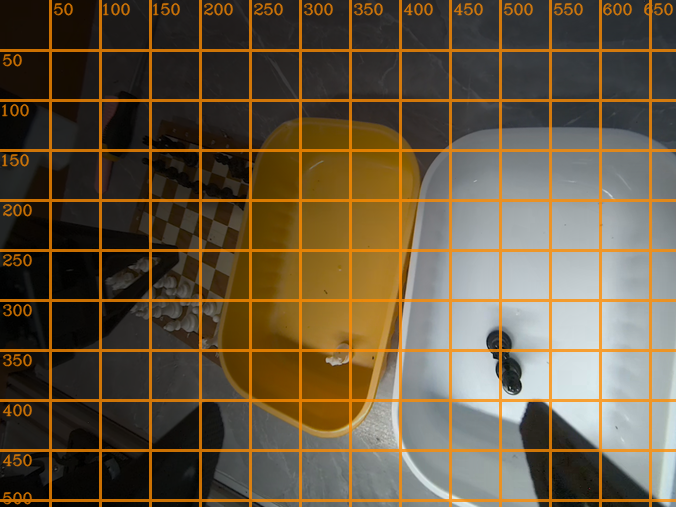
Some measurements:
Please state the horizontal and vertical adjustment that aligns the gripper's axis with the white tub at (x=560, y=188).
16.0 cm right, then 0.7 cm up.
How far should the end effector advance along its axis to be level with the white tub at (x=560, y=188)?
18.3 cm.
